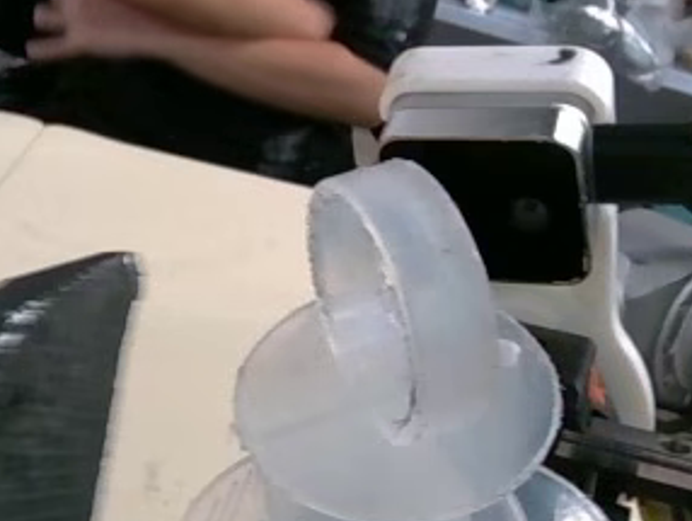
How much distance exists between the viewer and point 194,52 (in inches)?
37.65

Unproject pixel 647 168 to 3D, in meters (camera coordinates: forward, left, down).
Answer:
(0.194, -0.062, -0.019)

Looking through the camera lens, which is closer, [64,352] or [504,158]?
[64,352]

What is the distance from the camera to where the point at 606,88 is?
198 millimetres

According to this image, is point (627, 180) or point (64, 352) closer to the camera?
point (64, 352)

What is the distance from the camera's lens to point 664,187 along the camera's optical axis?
0.196 meters

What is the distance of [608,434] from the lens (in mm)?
203

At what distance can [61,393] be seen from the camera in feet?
0.271

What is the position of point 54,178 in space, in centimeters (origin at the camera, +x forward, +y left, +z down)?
(60.6, 18.4, -5.2)

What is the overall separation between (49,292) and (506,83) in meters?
0.133

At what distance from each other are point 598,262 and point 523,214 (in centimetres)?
2.3

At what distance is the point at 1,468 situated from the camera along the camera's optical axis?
2.78 inches

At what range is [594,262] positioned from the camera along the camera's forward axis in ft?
0.679

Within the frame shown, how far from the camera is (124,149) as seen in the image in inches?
26.67

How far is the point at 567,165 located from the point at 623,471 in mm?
63

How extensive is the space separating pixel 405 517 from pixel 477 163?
8.9cm

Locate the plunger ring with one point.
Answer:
(395,267)
